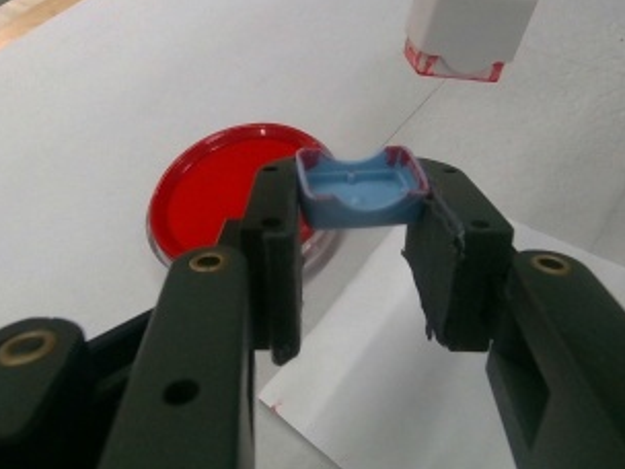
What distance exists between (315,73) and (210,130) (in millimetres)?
64

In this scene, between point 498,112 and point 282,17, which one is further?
point 282,17

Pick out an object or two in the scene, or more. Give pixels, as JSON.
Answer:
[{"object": "blue cap", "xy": [358, 188]}]

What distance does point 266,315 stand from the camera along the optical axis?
75 millimetres

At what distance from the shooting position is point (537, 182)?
17.2 centimetres

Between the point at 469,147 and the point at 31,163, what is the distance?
22.2cm

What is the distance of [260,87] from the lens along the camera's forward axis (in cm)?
24.2

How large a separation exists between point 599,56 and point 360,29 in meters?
0.12

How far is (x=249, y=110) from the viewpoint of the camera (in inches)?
9.12

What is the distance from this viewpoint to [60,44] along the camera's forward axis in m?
0.32

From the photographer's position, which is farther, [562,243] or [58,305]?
[58,305]

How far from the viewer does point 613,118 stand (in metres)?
0.18

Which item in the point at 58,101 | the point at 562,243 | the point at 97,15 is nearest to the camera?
the point at 562,243

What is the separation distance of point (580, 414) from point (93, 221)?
20.5 centimetres

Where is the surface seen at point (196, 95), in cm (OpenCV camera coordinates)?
(-6.4, -7.6, 24.8)

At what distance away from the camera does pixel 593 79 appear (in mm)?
199

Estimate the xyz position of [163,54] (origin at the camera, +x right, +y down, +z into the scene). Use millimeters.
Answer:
(-93, -112, 281)

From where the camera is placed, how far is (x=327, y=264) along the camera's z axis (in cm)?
16.8
